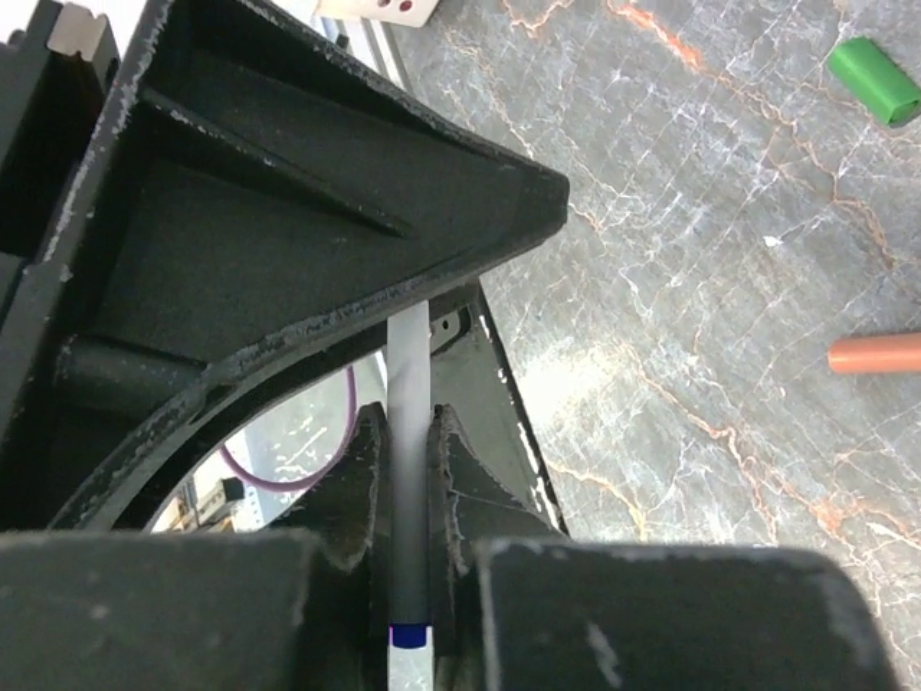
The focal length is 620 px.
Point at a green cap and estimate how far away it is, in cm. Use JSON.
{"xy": [871, 75], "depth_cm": 20.0}
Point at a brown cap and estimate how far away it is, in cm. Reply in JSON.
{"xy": [905, 351], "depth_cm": 19.9}
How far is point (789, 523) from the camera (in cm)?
24.3
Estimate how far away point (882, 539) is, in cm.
21.8
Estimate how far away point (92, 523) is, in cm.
8.0
